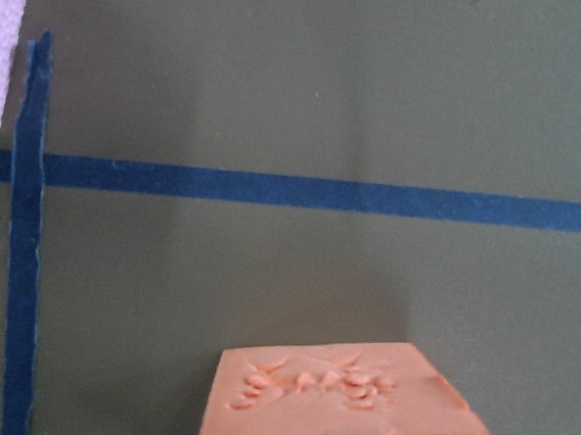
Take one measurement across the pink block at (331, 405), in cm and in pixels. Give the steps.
True span ≈ 6.1 cm
Opposite edges: (208, 405), (466, 405)
Apparent span = 466 − 208 = 258 px
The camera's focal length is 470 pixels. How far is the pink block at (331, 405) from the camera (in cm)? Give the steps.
Depth = focal length × true span / apparent span = 470 × 6.1 / 258 = 11.1 cm
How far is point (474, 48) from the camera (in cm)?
15.0
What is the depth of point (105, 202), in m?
0.148
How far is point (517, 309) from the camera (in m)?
0.157
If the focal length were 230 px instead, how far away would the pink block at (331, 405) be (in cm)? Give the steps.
Depth = focal length × true span / apparent span = 230 × 6.1 / 258 = 5.4 cm
